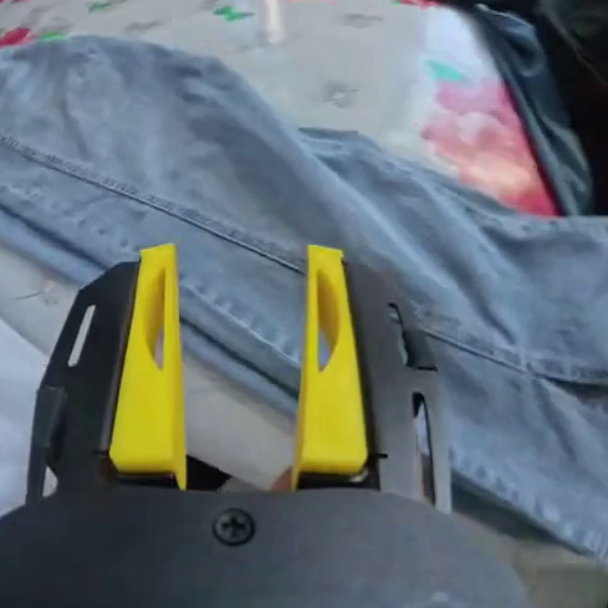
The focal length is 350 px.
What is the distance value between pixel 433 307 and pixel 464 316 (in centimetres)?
2.7

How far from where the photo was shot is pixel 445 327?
0.242 meters

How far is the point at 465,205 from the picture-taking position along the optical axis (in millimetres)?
277

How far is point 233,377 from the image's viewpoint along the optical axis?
9.65 inches

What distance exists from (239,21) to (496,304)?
0.412 m

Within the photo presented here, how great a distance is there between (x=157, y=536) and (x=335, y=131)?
0.317 m

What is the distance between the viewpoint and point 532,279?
0.865 ft

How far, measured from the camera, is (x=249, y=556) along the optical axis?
0.147ft

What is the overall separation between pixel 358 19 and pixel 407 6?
8.2 cm

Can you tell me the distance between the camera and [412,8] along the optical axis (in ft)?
1.136

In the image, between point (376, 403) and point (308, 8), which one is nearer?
point (376, 403)

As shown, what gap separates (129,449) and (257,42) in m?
0.417

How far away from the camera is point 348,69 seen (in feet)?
1.035

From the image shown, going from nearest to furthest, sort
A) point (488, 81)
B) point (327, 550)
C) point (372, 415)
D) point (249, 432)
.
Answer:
point (327, 550)
point (372, 415)
point (249, 432)
point (488, 81)

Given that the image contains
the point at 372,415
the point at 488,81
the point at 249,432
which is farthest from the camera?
the point at 488,81

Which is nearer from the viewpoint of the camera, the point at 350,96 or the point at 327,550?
the point at 327,550

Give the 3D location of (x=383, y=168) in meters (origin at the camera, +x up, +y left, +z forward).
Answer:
(0.108, -0.069, 0.273)

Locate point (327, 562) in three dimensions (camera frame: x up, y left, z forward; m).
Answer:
(-0.039, -0.006, 0.046)

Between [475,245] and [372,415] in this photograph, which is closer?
[372,415]

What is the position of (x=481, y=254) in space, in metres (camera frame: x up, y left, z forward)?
(0.035, -0.142, 0.261)

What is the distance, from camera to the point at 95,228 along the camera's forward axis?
0.840 ft

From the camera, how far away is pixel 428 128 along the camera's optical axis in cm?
30.0

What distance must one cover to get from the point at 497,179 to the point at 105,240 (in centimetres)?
35.6
